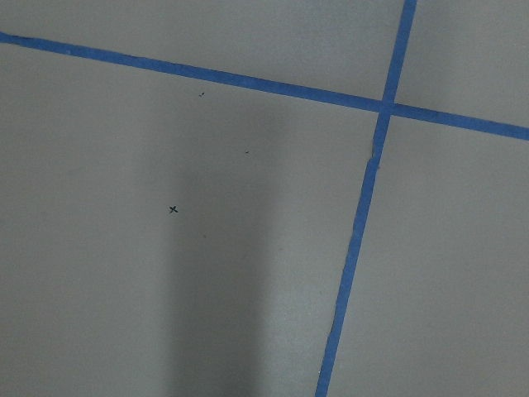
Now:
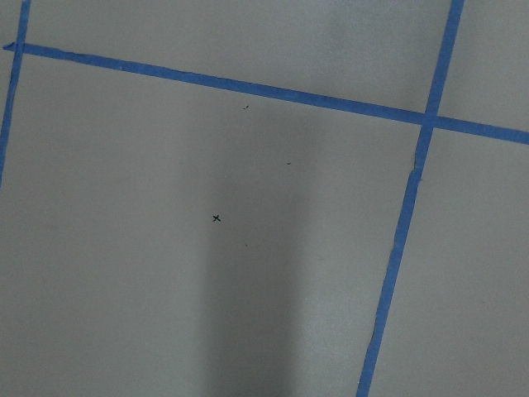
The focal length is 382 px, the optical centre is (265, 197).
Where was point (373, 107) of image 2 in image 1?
[330, 94]
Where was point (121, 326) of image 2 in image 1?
[77, 323]
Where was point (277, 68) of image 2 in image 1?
[233, 53]
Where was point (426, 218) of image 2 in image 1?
[384, 206]
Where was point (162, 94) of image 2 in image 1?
[113, 81]
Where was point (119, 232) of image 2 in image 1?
[71, 226]
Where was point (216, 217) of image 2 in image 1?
[173, 209]
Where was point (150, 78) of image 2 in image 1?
[100, 64]
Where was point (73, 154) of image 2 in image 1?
[20, 144]
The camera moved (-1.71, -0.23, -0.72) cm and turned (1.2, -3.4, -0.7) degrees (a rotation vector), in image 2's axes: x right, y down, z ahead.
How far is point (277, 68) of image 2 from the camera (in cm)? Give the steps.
Match in image 1: (233, 53)
Lens distortion: small
Corrected for the turn = (233, 53) rotated by (-1.2, 3.4, 0.7) degrees = (258, 62)
Parallax in x = 258 - 277 = -19 px
Pixels from centre = 258 - 265 = -7 px
Depth = (focal length × move right - pixels from centre × move ahead) / parallax = (382 × (-1.71) - (-7) × (-0.72)) / (-19) = (-653.22 - 5.04) / (-19) = -658.26 / (-19) = 34.6 cm
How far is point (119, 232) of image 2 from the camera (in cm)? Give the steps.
Match in image 1: (71, 226)
Lens distortion: small
Corrected for the turn = (71, 226) rotated by (-1.2, 3.4, 0.7) degrees = (98, 231)
Parallax in x = 98 - 119 = -21 px
Pixels from centre = 98 - 265 = -167 px
Depth = (focal length × move right - pixels from centre × move ahead) / parallax = (382 × (-1.71) - (-167) × (-0.72)) / (-21) = (-653.22 - 120.24) / (-21) = -773.46 / (-21) = 36.8 cm
